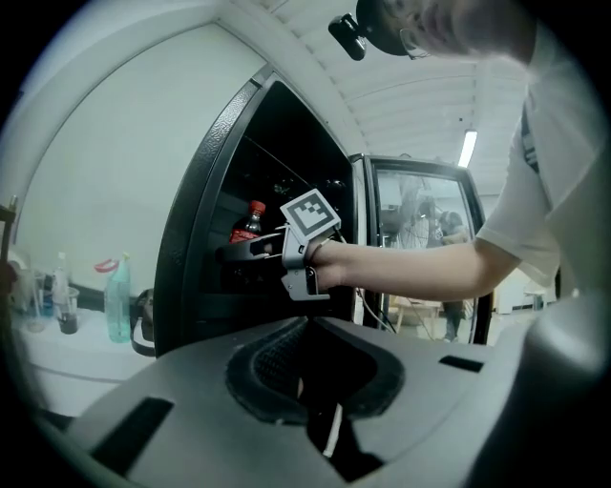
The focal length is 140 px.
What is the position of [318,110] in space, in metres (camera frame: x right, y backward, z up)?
(0.144, -1.403, 1.656)

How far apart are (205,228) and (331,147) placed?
0.367 m

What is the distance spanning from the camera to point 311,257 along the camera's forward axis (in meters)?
0.197

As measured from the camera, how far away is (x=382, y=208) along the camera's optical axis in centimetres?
38.2

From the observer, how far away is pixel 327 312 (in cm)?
34.1

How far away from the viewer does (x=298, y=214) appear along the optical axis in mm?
192

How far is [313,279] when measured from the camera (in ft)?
0.658

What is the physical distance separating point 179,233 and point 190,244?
0.013 m

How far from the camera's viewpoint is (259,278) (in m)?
0.240

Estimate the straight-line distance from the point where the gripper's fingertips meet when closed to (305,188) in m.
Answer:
0.271

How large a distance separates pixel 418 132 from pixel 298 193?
101.32 inches

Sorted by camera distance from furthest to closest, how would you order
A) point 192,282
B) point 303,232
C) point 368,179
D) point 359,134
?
1. point 359,134
2. point 368,179
3. point 303,232
4. point 192,282

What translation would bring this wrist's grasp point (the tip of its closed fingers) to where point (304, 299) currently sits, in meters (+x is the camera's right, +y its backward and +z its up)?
(-0.012, -0.081, -0.025)

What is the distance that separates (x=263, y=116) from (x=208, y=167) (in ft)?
0.748

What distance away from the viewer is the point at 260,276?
9.43 inches

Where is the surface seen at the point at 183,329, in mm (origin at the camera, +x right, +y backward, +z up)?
(-99, -85, -70)

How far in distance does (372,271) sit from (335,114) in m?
2.238

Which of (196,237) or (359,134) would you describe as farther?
(359,134)

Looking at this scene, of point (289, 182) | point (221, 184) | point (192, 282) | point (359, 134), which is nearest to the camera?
point (192, 282)

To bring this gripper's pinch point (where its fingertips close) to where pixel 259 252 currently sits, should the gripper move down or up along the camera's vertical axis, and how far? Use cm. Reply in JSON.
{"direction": "up", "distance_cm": 4.2}

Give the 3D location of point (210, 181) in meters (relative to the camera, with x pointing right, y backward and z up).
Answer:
(-0.086, -0.109, 0.055)

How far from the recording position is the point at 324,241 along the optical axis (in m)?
0.200

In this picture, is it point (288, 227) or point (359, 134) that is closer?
point (288, 227)

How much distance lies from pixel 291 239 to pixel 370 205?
0.887 feet

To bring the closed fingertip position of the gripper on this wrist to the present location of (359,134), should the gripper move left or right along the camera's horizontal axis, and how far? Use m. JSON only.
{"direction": "right", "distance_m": 0.842}

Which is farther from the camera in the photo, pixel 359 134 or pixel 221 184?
pixel 359 134

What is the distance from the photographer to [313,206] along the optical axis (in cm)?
19.7
